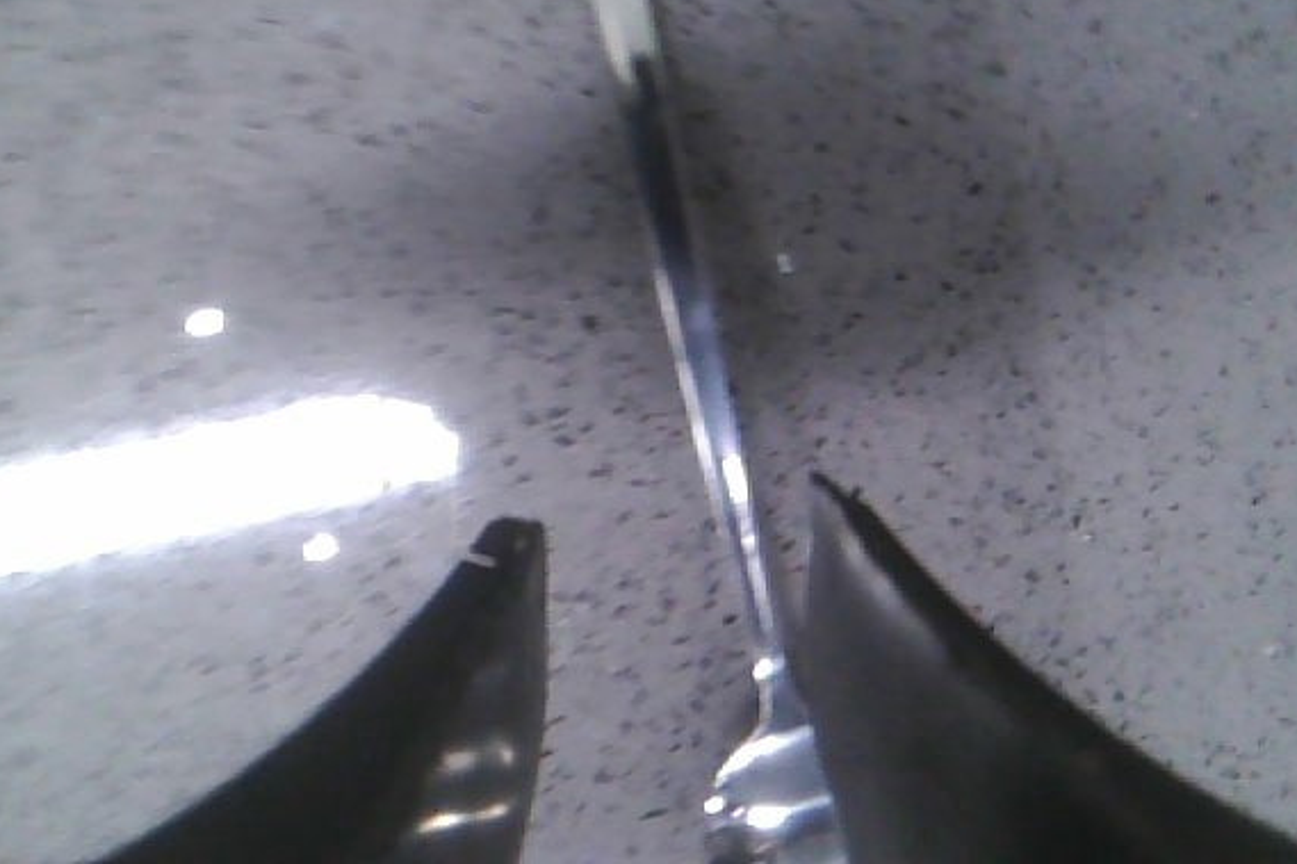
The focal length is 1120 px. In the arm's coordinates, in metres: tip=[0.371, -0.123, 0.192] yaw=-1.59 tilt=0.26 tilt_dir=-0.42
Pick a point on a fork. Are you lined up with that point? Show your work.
Fork: pixel (771, 805)
Where the gripper would land: (637, 420)
Error right in the picture ≈ 0.022 m
Error up in the picture ≈ -0.075 m
Picture right, in the arm's axes = (cos(yaw), sin(yaw)) = (cos(-1.59), sin(-1.59)) = (-0.019, -1.000)
Picture up, in the arm's axes = (-sin(yaw), cos(yaw)) = (1.000, -0.019)
Move = error right × picture right + error up × picture up = 0.022 × (-0.019, -1.000) + (-0.075) × (1.000, -0.019) = (-0.075, -0.021) m
Target = tip + move = (0.371, -0.123) + (-0.075, -0.021) = (0.296, -0.144) m
Distance to move = √((-0.075)² + (-0.021)²) = 0.078 m
Lined up (within 0.02 m)? 0.078 ≥ 0.02, so no
